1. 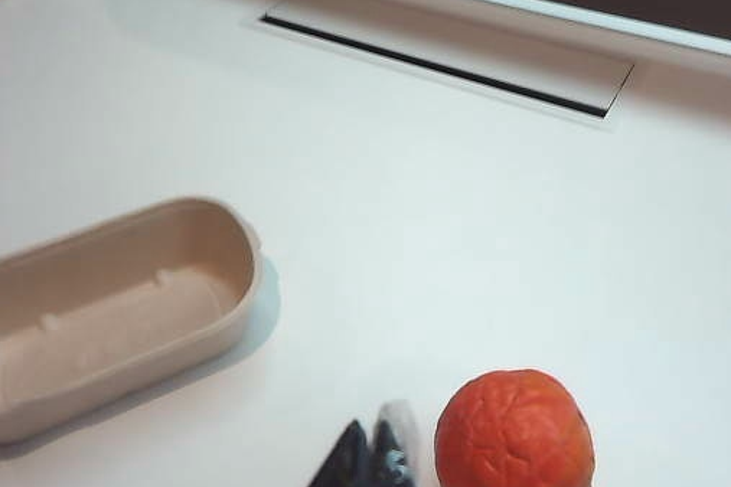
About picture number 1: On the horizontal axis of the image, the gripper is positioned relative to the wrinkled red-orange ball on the left.
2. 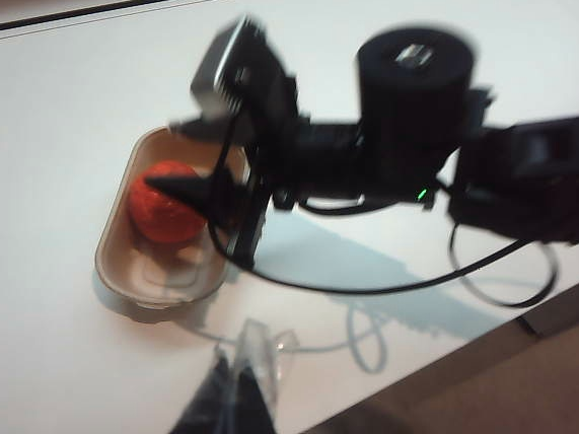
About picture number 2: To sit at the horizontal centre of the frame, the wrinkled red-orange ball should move right.
